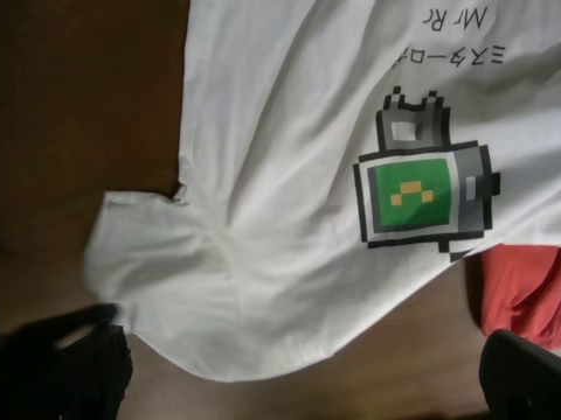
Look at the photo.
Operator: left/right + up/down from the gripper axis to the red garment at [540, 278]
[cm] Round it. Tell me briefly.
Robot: Move 21 centimetres to the right and 13 centimetres down.
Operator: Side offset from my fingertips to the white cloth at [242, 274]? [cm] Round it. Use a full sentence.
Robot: In the left-right direction, the white cloth at [242, 274] is displaced from the claw by 6 centimetres to the left.
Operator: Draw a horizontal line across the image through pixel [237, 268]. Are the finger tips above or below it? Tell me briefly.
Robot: The finger tips appear below pixel [237, 268] in the image.
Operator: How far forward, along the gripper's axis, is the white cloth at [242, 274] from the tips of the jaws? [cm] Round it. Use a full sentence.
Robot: Looking down the gripper's axis, the fingertips are behind the white cloth at [242, 274] by 25 centimetres.
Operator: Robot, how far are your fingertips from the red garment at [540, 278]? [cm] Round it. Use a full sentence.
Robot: From the fingertips, the distance to the red garment at [540, 278] comes to 32 centimetres.
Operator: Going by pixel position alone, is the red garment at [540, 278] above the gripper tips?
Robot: Yes.
